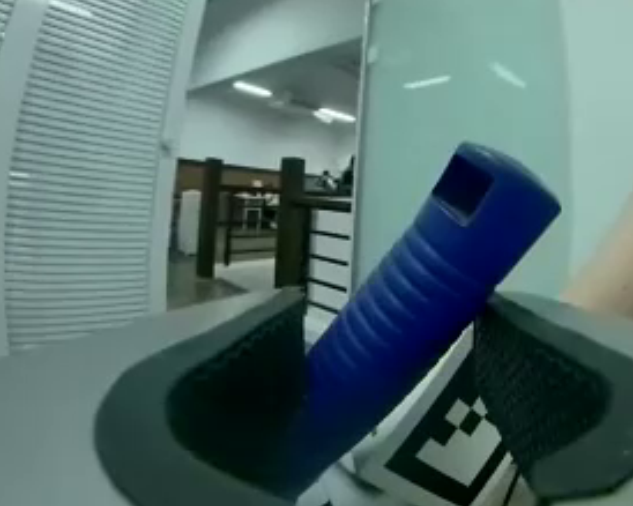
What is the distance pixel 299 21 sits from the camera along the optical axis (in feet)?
8.861

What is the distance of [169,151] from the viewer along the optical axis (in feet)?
3.394

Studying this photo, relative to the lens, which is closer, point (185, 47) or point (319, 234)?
point (185, 47)

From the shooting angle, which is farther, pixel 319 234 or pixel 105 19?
pixel 319 234

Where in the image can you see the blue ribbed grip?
[423,289]

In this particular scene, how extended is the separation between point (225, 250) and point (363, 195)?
2887 mm

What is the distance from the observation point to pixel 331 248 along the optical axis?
110.15 inches

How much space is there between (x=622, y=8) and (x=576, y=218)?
3.235ft

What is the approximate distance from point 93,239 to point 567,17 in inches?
79.71

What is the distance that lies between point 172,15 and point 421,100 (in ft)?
3.624

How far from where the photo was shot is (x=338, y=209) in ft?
8.084

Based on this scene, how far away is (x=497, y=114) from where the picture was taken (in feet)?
3.954

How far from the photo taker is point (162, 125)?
100.5cm

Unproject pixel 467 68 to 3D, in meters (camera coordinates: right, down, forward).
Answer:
(0.646, -0.765, 1.239)

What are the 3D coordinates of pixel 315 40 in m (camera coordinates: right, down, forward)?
(-0.068, -1.775, 2.587)

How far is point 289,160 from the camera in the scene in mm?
2838

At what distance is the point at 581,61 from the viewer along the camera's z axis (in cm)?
106.6
